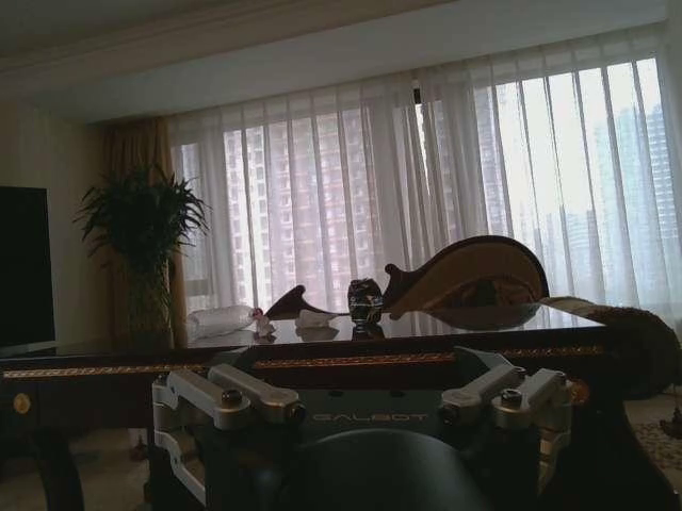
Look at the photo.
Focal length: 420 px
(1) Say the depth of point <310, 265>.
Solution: 120.4 inches
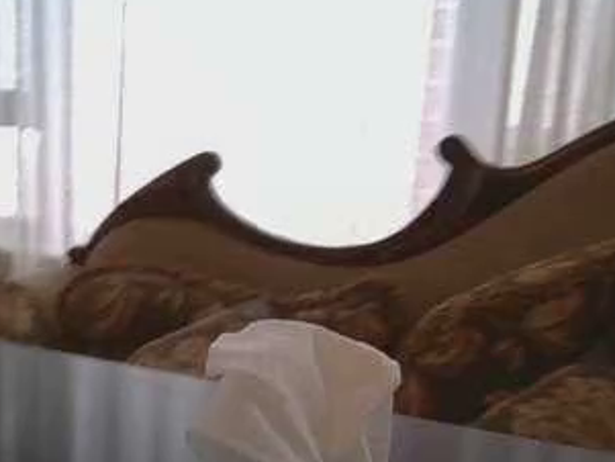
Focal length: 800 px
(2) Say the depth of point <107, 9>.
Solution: 97.2 inches
